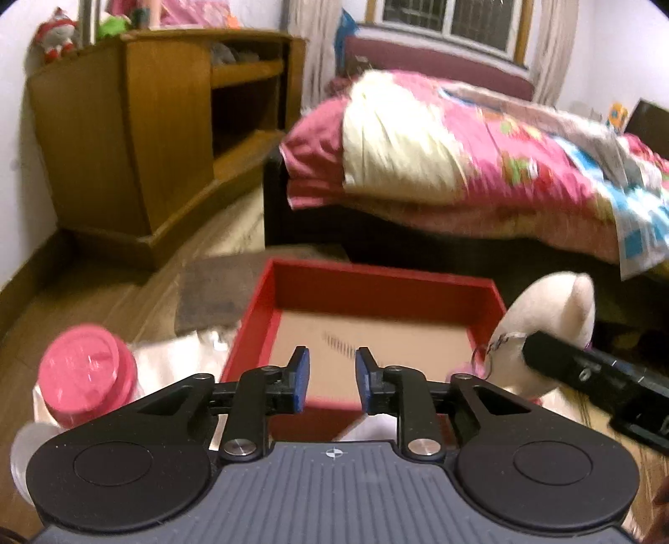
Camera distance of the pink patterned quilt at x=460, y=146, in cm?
Its depth is about 41.9cm.
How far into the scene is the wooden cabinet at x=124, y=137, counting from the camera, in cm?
The camera is 50.6cm from the wooden cabinet at x=124, y=137.
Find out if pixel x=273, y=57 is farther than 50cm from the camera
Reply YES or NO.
YES
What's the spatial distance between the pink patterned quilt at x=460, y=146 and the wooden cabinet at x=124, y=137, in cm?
Roughly 65.6cm.
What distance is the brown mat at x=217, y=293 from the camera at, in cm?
41.3cm, roughly.
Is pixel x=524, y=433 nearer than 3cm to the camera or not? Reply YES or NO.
NO
